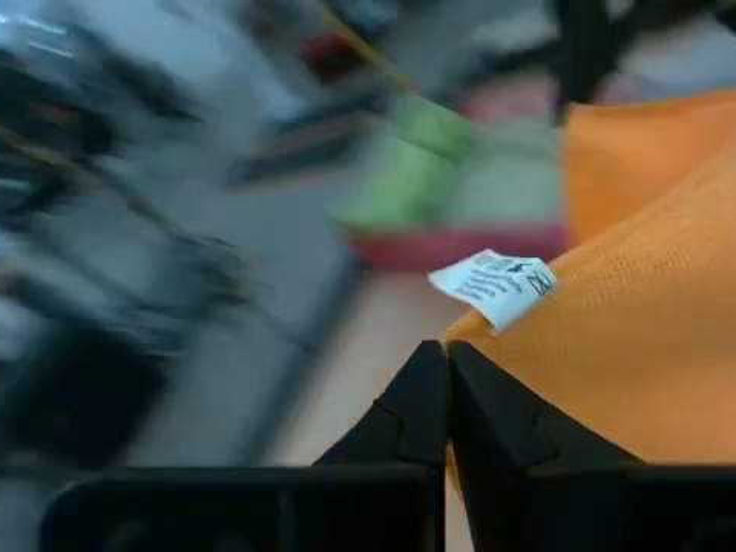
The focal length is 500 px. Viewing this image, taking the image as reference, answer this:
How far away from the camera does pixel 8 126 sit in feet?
9.350

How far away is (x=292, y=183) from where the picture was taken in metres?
3.263

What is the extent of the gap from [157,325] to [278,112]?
2132mm

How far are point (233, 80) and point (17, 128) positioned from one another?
1.580 metres

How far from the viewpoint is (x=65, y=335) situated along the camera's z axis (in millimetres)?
2121

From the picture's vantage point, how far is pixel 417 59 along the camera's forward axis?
3.359m

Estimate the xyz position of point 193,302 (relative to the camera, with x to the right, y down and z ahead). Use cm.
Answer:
(-98.7, 15.3, 289.3)

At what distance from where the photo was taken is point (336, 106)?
3749mm

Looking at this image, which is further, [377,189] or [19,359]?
[19,359]

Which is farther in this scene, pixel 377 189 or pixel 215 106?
pixel 215 106

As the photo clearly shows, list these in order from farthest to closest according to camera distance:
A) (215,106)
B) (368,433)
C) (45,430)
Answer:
(215,106) > (45,430) > (368,433)

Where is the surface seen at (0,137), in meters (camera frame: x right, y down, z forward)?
(-2.002, -0.758, 2.829)

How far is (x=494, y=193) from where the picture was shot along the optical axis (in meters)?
0.463

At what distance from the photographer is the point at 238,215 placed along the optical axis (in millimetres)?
3410

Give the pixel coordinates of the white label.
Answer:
(494, 284)

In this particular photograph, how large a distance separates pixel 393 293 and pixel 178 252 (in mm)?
3112

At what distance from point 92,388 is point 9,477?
0.780m

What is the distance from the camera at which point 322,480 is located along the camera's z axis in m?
0.035
